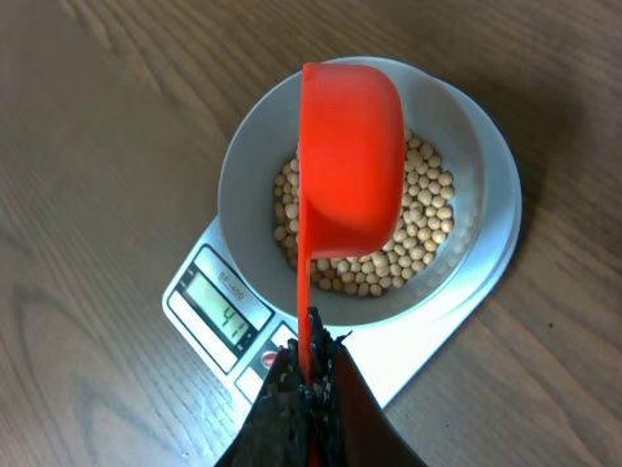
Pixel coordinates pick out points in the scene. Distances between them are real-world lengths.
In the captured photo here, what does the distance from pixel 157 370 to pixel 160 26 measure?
269 mm

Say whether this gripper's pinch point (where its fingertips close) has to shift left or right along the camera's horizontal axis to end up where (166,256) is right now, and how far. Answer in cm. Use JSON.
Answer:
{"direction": "left", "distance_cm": 10.4}

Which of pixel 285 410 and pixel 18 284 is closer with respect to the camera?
pixel 285 410

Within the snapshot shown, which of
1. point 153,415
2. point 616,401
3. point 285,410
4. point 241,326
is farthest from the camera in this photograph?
point 153,415

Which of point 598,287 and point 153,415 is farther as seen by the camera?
point 153,415

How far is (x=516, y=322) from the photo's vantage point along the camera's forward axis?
22.8 centimetres

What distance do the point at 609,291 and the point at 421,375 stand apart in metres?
0.10

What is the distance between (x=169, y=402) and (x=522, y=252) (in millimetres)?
249

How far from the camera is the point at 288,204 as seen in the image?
22.3cm

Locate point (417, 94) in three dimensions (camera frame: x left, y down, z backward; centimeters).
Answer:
(-4.6, -6.0, -18.2)

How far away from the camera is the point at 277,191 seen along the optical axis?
0.23 metres

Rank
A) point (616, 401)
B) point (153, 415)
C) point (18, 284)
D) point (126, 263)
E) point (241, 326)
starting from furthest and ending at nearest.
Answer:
point (18, 284)
point (126, 263)
point (153, 415)
point (241, 326)
point (616, 401)

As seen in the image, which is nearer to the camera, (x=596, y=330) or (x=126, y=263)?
(x=596, y=330)

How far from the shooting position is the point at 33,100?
0.38m

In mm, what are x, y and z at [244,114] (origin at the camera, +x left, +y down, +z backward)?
(48, -85, -300)

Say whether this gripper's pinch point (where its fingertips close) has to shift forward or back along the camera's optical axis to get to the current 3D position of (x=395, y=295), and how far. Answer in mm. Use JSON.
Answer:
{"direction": "forward", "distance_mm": 105}

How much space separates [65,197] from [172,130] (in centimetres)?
11.8

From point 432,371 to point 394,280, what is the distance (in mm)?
71

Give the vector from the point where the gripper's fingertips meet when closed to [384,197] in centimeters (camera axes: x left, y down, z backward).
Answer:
(-1.9, -4.2, -0.2)

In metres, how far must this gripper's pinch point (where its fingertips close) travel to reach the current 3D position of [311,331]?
0.01

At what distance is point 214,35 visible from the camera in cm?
31.7

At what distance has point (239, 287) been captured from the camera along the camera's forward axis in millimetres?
262

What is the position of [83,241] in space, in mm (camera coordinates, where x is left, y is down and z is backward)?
(186, 7, -337)

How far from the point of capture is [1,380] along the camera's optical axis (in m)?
0.35

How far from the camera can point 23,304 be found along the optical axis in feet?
1.16

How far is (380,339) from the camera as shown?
22.8 centimetres

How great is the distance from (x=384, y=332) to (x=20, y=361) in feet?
1.03
